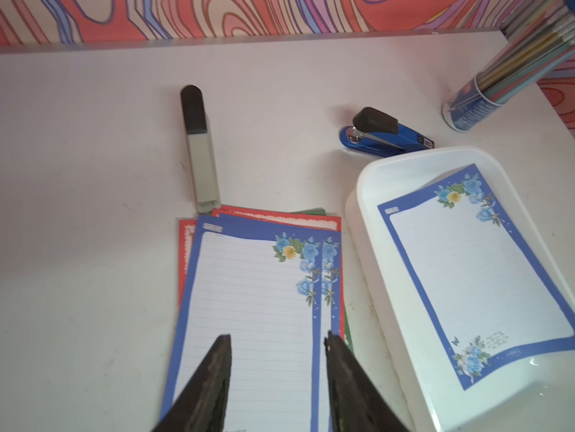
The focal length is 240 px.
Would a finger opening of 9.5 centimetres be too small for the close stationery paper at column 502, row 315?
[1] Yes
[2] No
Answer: 1
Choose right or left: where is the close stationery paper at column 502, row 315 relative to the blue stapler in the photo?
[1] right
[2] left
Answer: 1
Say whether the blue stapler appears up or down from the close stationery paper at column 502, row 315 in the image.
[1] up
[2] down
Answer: 1
